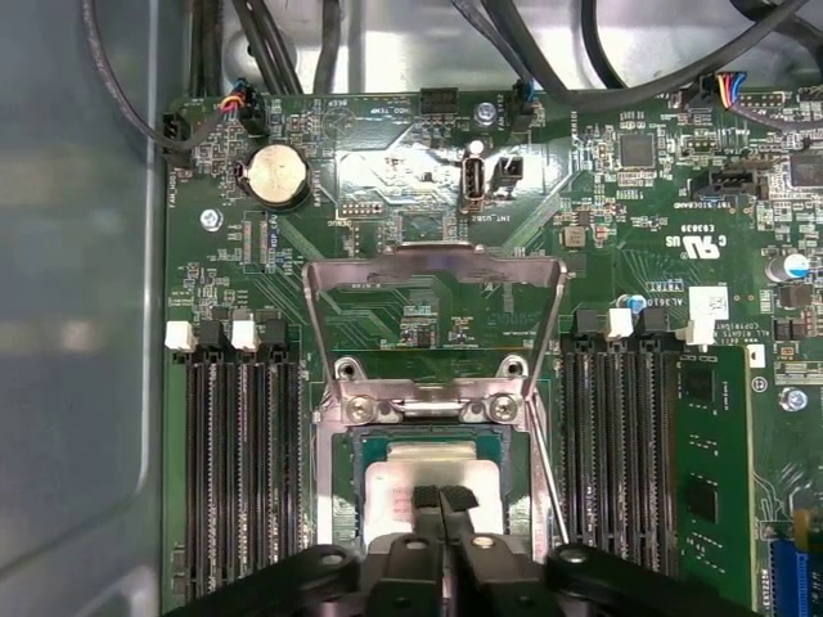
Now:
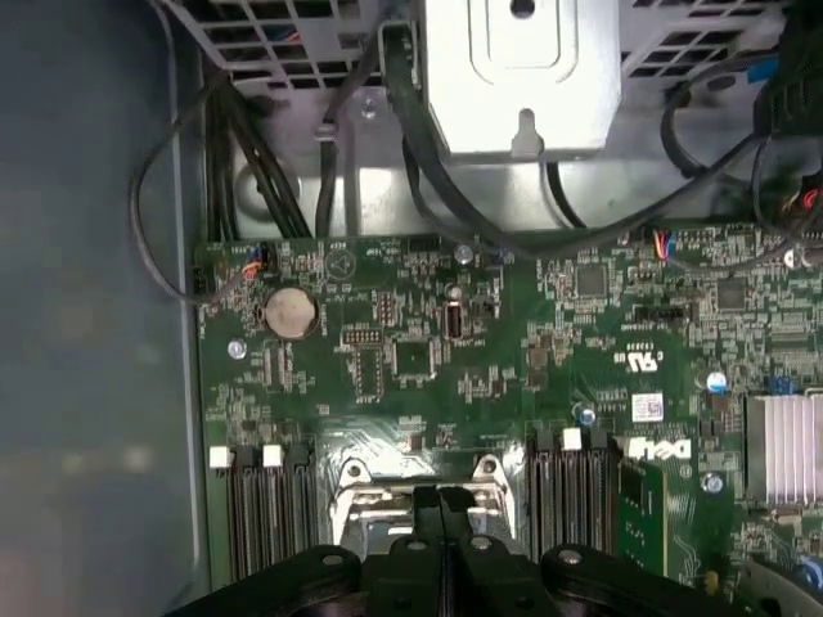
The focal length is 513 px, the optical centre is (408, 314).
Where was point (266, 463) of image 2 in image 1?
[237, 347]
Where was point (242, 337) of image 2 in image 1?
[219, 206]
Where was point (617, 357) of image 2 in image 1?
[670, 241]
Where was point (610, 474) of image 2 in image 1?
[666, 381]
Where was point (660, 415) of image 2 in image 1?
[724, 313]
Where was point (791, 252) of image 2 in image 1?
out of view
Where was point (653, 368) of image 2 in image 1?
[715, 255]
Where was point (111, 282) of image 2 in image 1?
[46, 59]
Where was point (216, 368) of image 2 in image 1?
[185, 242]
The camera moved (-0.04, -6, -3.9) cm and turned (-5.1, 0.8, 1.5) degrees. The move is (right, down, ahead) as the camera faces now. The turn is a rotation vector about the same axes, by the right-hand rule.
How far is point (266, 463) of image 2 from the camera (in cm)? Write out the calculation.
In image 1: (237, 347)
Lens distortion: small
With the camera's turn undone = (237, 347) rotated by (5.1, -0.8, -1.5) degrees = (230, 306)
Parallax in y = 306 - 463 = -157 px
Pixels from centre = 306 - 314 = -8 px
Depth = (focal length * move down - pixels from centre * move ahead) / parallax = (513 * (-6) - (-8) * (-3.9)) / (-157) = (-3078 - 31.2) / (-157) = -3109.2 / (-157) = 19.8 cm
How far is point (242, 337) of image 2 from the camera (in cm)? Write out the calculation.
In image 1: (219, 206)
Lens distortion: small
With the camera's turn undone = (219, 206) rotated by (5.1, -0.8, -1.5) degrees = (203, 162)
Parallax in y = 162 - 337 = -175 px
Pixels from centre = 162 - 314 = -152 px
Depth = (focal length * move down - pixels from centre * move ahead) / parallax = (513 * (-6) - (-152) * (-3.9)) / (-175) = (-3078 - 592.8) / (-175) = -3670.8 / (-175) = 21.0 cm
